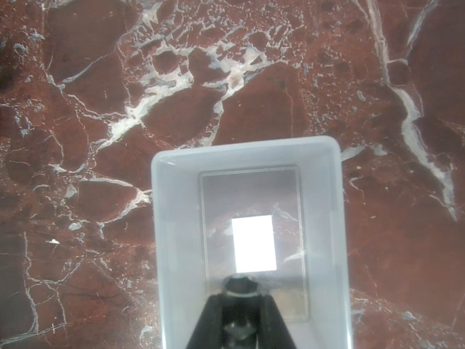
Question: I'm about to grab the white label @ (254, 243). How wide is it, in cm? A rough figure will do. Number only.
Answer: 4

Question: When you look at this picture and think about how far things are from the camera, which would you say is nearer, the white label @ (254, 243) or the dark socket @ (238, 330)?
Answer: dark socket

